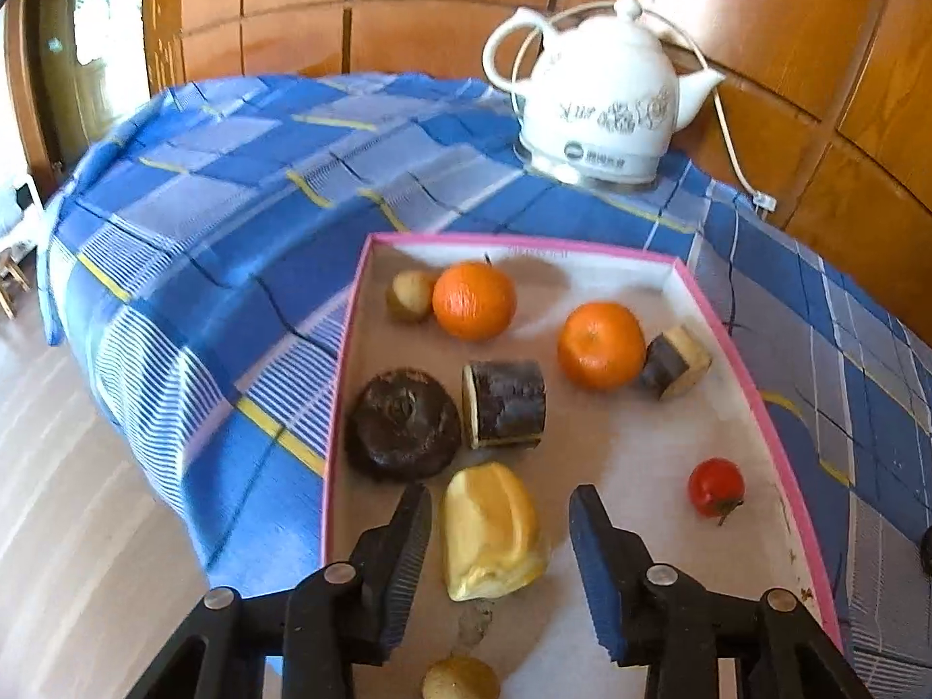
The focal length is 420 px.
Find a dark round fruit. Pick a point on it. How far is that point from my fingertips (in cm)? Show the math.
Where the fingertips would meet: pixel (496, 493), depth: about 13.1 cm
Dark round fruit: pixel (404, 423), depth: about 14.7 cm
Ahead = object depth - fingertip depth = 14.7 - 13.1 = 1.6 cm
Right of the fingertips: about -3.3 cm
Down from the fingertips: about -2.1 cm
Straight-line distance = sqrt(ahead^2 + right^2 + down^2) = sqrt(1.6^2 + (-3.3)^2 + (-2.1)^2) = 4.2 cm
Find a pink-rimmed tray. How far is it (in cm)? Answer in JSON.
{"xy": [636, 455], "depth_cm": 17.9}
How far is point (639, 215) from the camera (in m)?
0.325
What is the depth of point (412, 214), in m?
0.272
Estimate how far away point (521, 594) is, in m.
0.137
